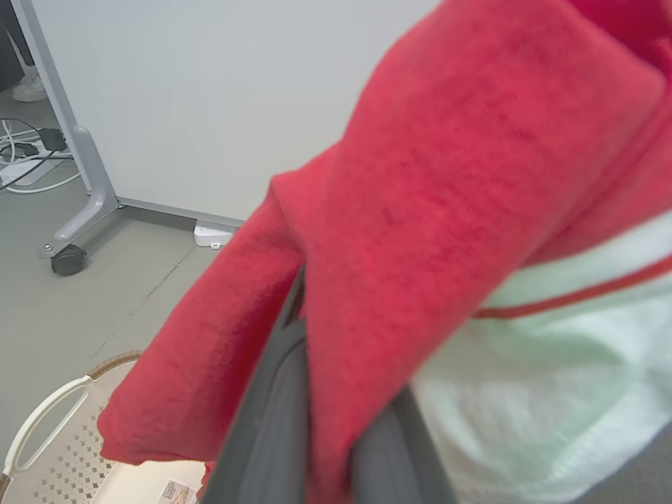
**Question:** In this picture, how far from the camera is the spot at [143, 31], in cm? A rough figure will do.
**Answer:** about 58 centimetres

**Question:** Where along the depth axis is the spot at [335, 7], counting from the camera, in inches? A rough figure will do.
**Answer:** about 19 inches

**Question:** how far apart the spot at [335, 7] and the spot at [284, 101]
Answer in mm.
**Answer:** about 156 millimetres

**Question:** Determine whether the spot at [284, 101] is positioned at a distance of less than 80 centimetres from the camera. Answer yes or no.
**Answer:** yes

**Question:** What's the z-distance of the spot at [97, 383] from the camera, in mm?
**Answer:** about 431 millimetres

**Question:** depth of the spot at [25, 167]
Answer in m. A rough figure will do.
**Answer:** about 1.05 metres

